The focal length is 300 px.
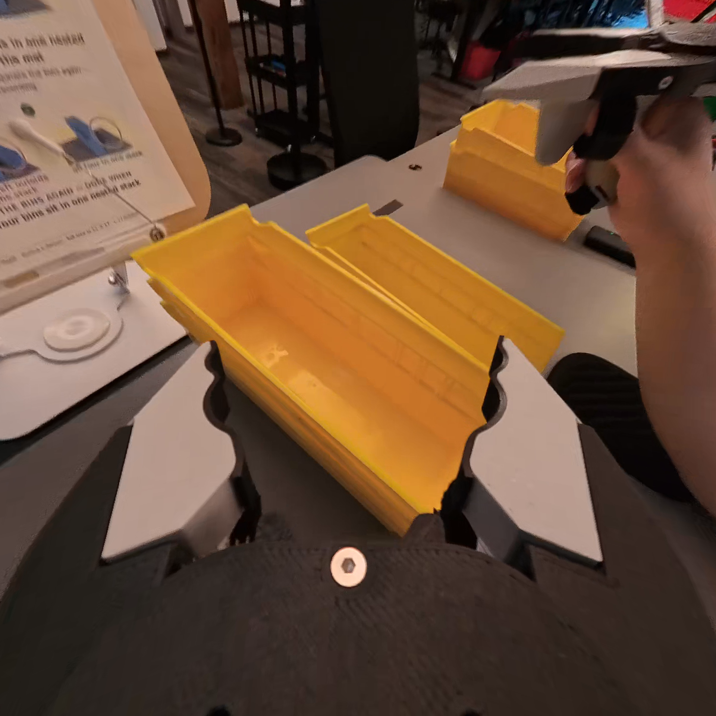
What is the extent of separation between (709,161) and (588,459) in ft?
0.933

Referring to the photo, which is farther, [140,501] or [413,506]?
[413,506]

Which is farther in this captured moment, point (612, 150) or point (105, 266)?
point (105, 266)

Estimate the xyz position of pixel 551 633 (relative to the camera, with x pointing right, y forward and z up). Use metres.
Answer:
(0.028, 0.043, -0.039)

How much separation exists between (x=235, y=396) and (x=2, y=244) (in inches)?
8.08

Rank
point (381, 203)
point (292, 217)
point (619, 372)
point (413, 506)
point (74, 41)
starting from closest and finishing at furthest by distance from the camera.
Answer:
point (413, 506) < point (74, 41) < point (619, 372) < point (292, 217) < point (381, 203)

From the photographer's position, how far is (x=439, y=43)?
11.664ft

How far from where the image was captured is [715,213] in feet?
0.711

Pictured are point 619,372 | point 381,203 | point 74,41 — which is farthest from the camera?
point 381,203

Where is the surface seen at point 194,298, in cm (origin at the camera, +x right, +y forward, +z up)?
(-15.1, 27.8, 5.5)

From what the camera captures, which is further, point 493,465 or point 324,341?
point 324,341

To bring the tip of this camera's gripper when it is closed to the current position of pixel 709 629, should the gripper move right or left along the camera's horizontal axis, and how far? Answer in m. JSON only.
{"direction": "right", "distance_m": 0.055}

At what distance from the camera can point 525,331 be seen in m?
0.326

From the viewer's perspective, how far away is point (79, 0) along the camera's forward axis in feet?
0.645

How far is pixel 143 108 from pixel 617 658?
14.76 inches

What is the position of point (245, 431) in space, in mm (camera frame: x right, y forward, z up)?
(-117, 312, -77)

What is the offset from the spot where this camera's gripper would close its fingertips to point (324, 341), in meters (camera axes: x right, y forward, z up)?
(-0.034, 0.158, 0.003)

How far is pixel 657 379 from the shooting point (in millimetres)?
277

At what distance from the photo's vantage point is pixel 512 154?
0.554 m

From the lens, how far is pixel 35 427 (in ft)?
0.945

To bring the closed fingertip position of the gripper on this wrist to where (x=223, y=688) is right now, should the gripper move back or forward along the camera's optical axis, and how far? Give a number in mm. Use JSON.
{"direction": "back", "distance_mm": 114}

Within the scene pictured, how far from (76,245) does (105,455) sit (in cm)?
24.8

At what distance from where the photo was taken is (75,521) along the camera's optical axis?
6.1cm

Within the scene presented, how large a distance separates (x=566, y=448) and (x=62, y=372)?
444 millimetres

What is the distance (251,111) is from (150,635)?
124.28 inches

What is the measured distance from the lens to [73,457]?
28.1 centimetres

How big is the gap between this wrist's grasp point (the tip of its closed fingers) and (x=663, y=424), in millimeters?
331
